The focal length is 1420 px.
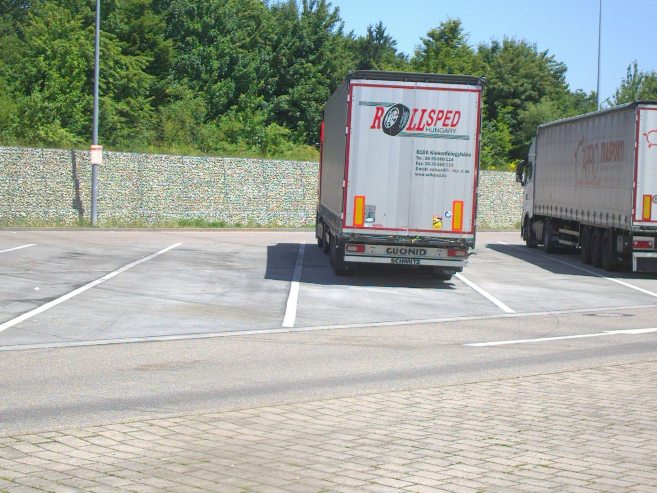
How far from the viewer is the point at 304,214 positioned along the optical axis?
55.3 m

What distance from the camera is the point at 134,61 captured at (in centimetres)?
5358

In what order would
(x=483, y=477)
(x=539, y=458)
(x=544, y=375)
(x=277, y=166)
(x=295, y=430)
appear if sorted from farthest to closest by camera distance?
(x=277, y=166) → (x=544, y=375) → (x=295, y=430) → (x=539, y=458) → (x=483, y=477)

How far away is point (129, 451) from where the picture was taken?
26.3ft

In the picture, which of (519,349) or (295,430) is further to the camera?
(519,349)

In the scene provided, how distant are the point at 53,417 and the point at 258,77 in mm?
48084

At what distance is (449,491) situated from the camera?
7.34 meters

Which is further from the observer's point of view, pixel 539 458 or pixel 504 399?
pixel 504 399

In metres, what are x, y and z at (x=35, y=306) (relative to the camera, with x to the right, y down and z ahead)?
(-4.20, 0.85, 20.29)

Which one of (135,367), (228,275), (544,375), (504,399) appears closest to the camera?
(504,399)

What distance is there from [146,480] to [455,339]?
10.3 meters

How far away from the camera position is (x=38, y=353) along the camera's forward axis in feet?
49.3

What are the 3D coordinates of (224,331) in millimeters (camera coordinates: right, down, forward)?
(-1327, 1081, 18204)

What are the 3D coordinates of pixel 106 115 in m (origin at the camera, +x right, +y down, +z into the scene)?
(-8.08, -4.73, 51.76)

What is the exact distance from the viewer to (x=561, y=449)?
868 cm

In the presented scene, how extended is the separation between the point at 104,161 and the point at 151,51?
8.39 metres

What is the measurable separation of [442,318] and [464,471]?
43.7 feet

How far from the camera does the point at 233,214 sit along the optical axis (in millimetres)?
52696

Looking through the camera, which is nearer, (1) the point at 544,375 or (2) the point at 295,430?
(2) the point at 295,430

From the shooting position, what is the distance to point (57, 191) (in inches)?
1866

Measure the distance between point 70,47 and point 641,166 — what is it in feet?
84.2

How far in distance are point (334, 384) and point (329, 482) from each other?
494 centimetres

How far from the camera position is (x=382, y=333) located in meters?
18.1
